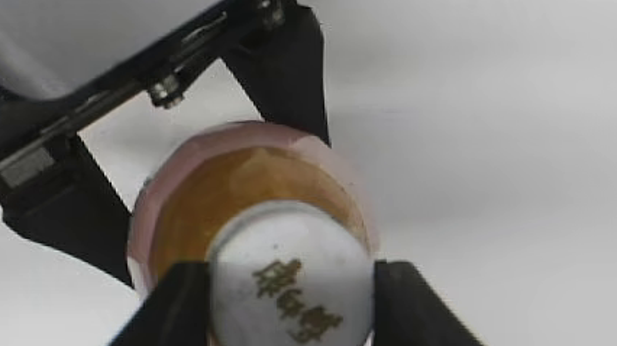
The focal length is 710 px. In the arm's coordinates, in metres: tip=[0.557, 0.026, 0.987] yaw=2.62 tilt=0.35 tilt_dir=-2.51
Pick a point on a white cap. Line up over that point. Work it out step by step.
White cap: pixel (291, 277)
Where the gripper would land: (293, 316)
Gap right in the picture ≈ 0.000 m
Gap up in the picture ≈ 0.007 m
Picture right, in the arm's axes = (cos(yaw), sin(yaw)) = (cos(2.62), sin(2.62)) = (-0.867, 0.498)
Picture up, in the arm's axes = (-sin(yaw), cos(yaw)) = (-0.498, -0.867)
Move = gap right × picture right + gap up × picture up = 0.000 × (-0.867, 0.498) + 0.007 × (-0.498, -0.867) = (-0.003, -0.006) m
Target = tip + move = (0.557, 0.026) + (-0.003, -0.006) = (0.554, 0.020) m
Length of the move = √((-0.003)² + (-0.006)²) = 0.007 m
Lined up before moving (within 0.02 m)? 0.007 < 0.02, so yes
